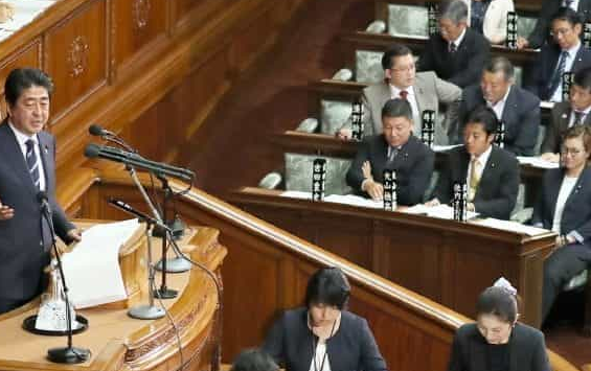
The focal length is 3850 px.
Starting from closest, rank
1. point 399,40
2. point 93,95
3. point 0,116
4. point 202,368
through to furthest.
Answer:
1. point 202,368
2. point 0,116
3. point 93,95
4. point 399,40

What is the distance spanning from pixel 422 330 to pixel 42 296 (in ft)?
13.8

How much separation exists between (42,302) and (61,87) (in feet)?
17.1

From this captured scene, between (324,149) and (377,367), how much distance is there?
4.85m

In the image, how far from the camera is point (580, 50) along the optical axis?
714 inches

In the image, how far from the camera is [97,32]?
52.3 feet

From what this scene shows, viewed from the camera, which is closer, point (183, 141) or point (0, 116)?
point (0, 116)

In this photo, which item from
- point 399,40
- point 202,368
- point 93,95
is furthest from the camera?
point 399,40

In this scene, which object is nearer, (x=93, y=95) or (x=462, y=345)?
(x=462, y=345)

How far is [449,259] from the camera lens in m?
15.8

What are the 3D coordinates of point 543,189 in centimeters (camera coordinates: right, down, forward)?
(105, 2, 1628)

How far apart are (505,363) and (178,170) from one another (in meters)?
2.47

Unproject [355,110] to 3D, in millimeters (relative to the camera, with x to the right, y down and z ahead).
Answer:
(268, -338, 17293)

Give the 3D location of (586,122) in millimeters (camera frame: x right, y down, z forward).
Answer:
(1284, -277, 16991)

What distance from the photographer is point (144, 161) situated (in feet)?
32.5

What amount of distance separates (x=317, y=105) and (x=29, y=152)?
7.26 m

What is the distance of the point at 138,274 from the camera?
1040 cm

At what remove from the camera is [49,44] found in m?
14.9

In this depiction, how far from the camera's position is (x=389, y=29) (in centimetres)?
2033

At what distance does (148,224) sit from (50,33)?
4254mm

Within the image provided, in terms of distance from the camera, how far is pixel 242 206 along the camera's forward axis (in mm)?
16416

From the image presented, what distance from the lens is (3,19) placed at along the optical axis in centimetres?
1490

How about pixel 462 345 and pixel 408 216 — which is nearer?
pixel 462 345
